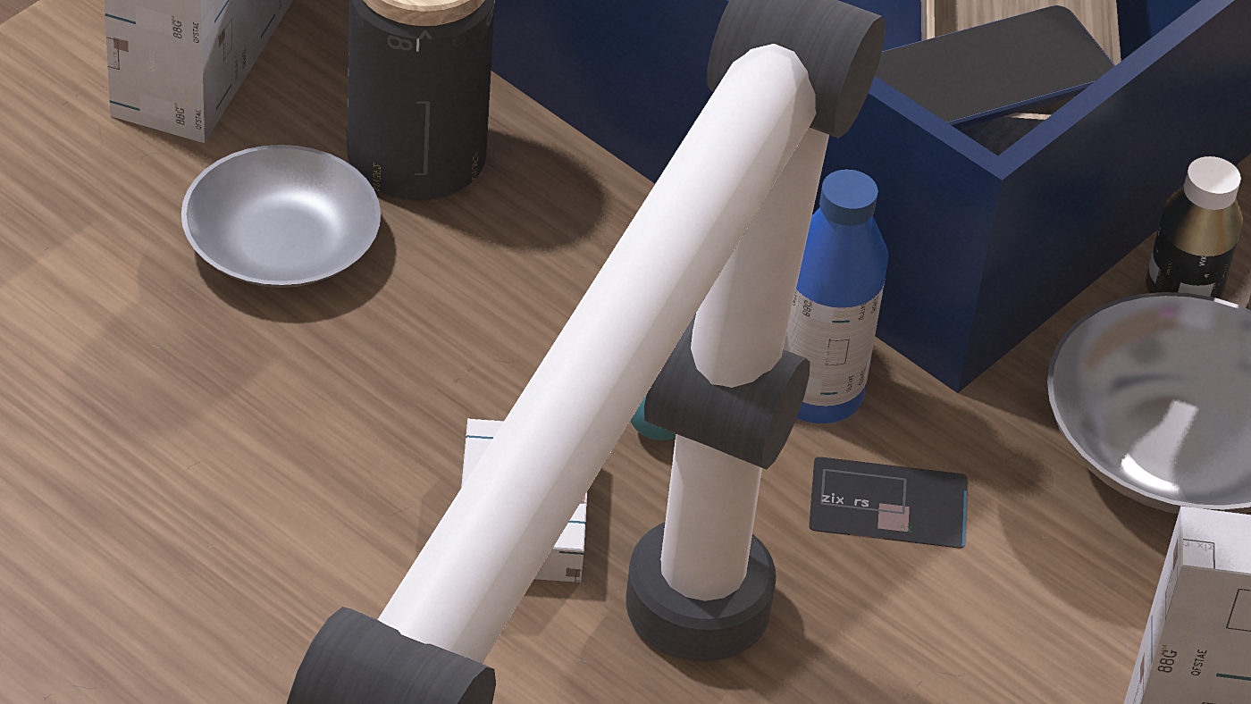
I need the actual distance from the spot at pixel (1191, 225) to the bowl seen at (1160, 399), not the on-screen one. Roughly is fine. around 0.1 metres
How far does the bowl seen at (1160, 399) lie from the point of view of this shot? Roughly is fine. around 2.0 metres
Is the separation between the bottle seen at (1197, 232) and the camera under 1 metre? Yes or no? no
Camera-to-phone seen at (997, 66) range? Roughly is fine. around 2.1 metres
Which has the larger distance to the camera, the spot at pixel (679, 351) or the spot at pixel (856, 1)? the spot at pixel (856, 1)
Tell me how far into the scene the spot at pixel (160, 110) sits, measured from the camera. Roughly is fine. around 2.1 metres
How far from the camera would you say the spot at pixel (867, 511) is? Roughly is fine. around 1.9 metres
